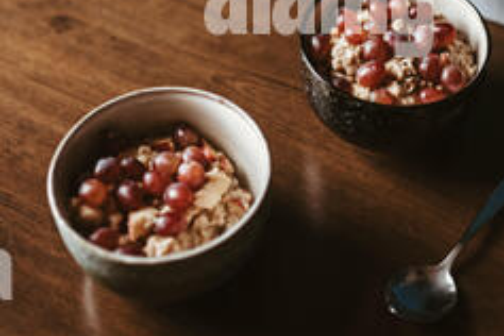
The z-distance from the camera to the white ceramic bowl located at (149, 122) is 35.8 in.
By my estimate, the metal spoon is 34.4 in from the camera.
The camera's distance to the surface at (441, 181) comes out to 36.8 in.
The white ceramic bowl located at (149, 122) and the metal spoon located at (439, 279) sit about 9.2 in from each other.
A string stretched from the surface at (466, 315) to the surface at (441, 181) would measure 4.2 in.
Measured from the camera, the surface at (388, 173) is 36.9 in away.
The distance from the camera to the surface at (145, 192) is 34.2 in.
